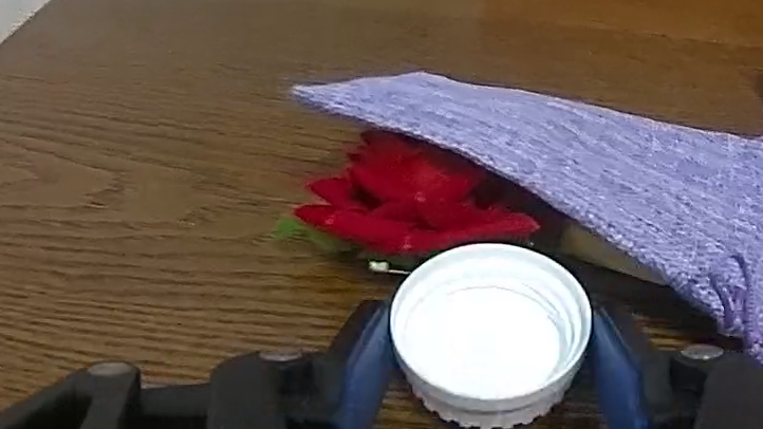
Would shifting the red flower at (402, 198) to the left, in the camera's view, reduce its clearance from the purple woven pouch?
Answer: no
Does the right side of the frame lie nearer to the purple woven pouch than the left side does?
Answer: yes
